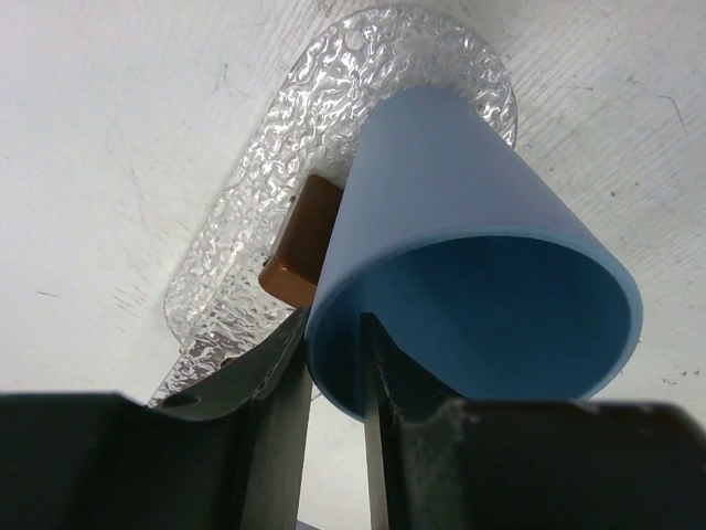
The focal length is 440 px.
Q1. What's the camera's distance to the round blue plastic cup located at <474, 254>?
A1. 18.5 cm

Q2. Please tell me whether the small brown block located at <299, 248> or pixel <100, 189> is farther from the camera.
A2. Pixel <100, 189>

Q3. In the actual world, pixel <481, 435> is how far from pixel <100, 189>?
A3. 28.6 cm

Q4. Under 50 cm from the camera, pixel <263, 255>?
A4. Yes

Q5. Straight-line distance, the small brown block located at <299, 248> to the round blue plastic cup located at <474, 254>?
A5. 7.4 cm

Q6. Camera-to-pixel <206, 42> range?
A6. 20.2 cm

Q7. is pixel <211, 95> more distant from the lens than pixel <481, 435>
A7. Yes

Q8. Can you measure pixel <206, 42> to pixel <211, 95>?
A8. 2.4 cm

